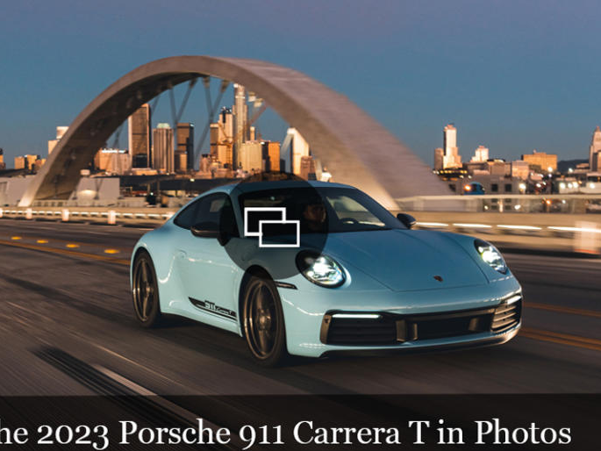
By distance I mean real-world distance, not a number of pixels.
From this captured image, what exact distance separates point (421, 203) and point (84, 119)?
3337 centimetres

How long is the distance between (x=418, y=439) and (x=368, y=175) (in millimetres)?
30535

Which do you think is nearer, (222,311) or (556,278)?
(222,311)

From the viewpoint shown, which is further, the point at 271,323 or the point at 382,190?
the point at 382,190

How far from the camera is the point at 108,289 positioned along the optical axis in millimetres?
12025

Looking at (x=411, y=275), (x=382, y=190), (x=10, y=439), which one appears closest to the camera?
(x=10, y=439)

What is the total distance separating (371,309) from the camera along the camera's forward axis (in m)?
5.68

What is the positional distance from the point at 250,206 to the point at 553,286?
6.01m

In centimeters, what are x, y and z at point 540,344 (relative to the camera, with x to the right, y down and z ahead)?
(188, 94, 718)

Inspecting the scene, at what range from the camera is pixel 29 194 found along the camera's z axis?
63.1m

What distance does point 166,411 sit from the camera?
5.22m

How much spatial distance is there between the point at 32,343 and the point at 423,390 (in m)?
3.78

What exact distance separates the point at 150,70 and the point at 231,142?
19.3ft

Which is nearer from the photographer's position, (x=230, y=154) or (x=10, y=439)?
(x=10, y=439)

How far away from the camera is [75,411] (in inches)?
207

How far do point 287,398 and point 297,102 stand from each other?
33.3 meters

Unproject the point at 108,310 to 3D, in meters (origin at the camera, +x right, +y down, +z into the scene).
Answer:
(-2.10, 0.92, 9.83)

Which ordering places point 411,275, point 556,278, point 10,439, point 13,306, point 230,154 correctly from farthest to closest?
point 230,154 > point 556,278 > point 13,306 > point 411,275 > point 10,439

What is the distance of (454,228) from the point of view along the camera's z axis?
2464 centimetres

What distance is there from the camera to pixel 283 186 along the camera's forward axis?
285 inches

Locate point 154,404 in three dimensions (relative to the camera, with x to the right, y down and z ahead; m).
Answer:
(-0.87, 1.07, 5.40)

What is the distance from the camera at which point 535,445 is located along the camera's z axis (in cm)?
439

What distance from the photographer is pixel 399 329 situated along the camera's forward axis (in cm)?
567
